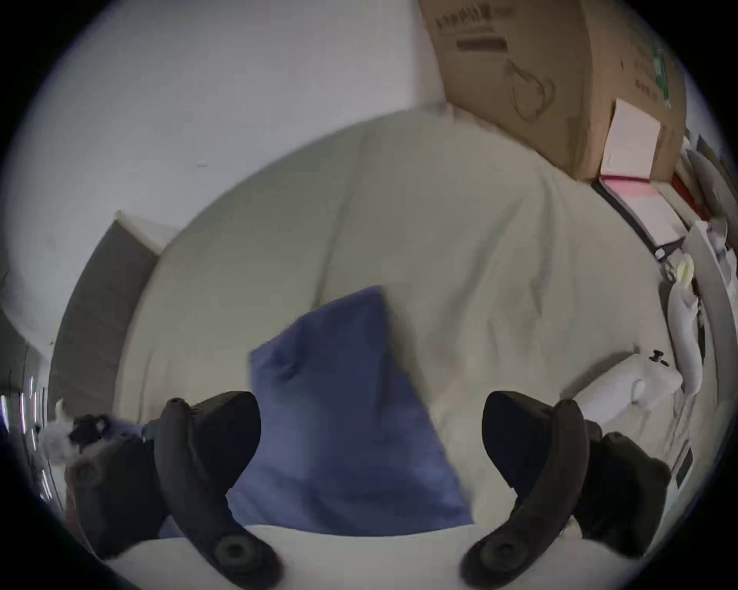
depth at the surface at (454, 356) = 16 cm
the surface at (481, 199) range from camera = 23 cm
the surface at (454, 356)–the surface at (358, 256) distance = 15 cm
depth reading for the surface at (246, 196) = 52 cm
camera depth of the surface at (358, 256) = 24 cm
